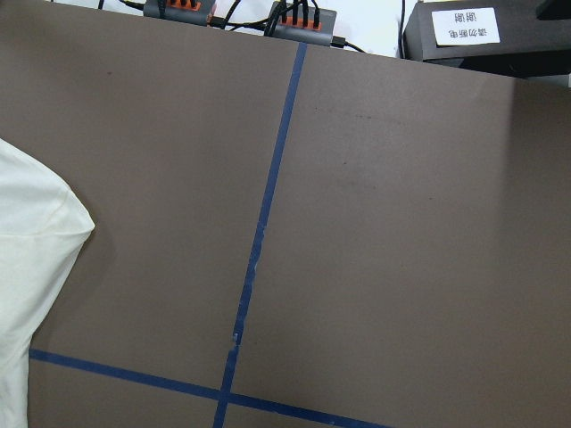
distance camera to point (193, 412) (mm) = 415
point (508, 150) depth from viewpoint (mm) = 457
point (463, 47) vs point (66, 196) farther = point (463, 47)
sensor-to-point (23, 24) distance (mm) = 499
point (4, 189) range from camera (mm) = 461
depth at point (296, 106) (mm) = 472
